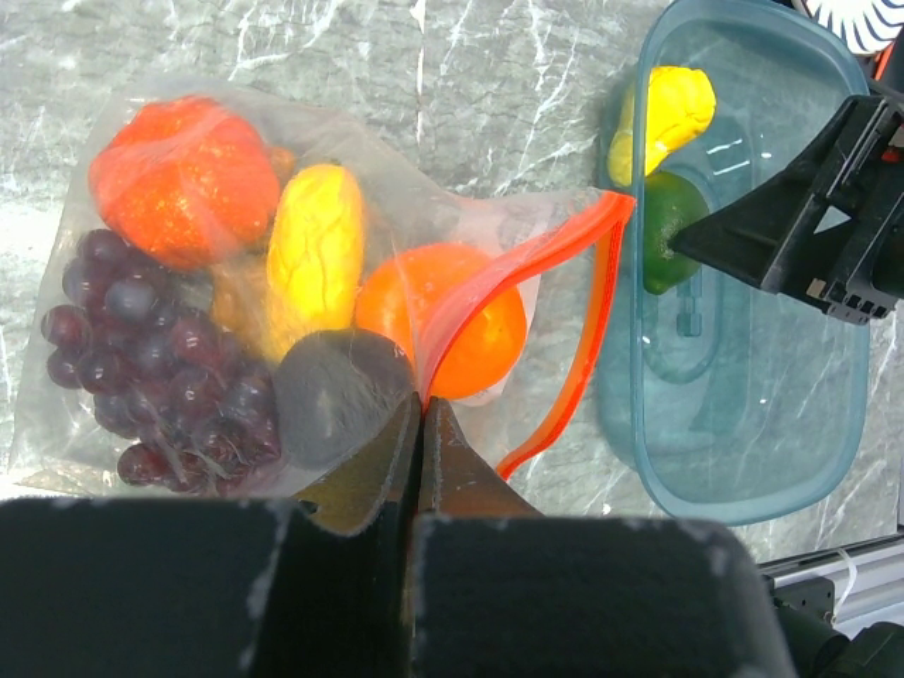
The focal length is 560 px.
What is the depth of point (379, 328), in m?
0.247
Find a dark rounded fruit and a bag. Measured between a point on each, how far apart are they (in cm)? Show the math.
Dark rounded fruit: at (64, 324), depth ≈ 24.6 cm
Bag: at (259, 278), depth ≈ 26.1 cm
Difference in the image plane ≈ 8.6 cm
Depth difference = 26.1 - 24.6 = 1.5 cm
Total distance = sqrt(difference in the image plane^2 + depth difference^2) = sqrt(8.6^2 + 1.5^2) = 8.7 cm
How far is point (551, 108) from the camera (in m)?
0.401
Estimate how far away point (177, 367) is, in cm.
24.5
